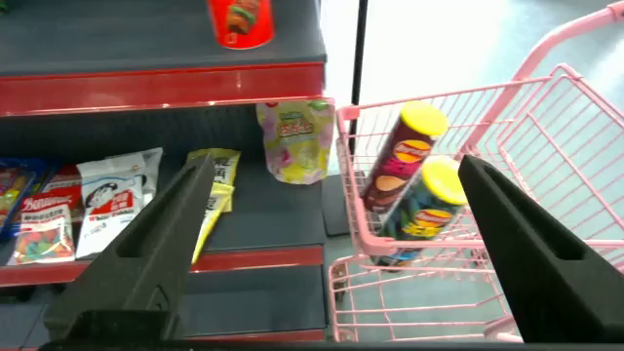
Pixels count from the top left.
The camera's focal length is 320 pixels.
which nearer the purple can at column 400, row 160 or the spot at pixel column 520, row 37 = the purple can at column 400, row 160
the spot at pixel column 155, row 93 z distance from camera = 13.8 in
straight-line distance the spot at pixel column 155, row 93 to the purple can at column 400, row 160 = 13.8 in
